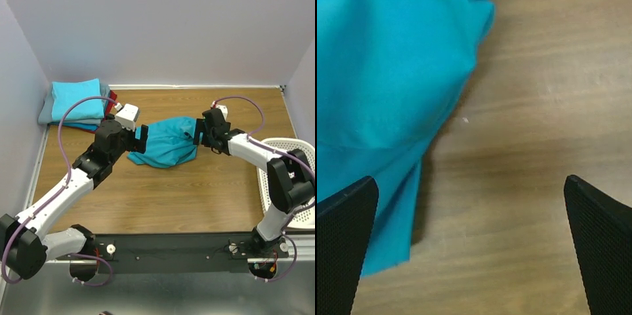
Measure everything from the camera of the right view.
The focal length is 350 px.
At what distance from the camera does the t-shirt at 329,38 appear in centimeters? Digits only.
15.7

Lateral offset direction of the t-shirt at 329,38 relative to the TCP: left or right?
left

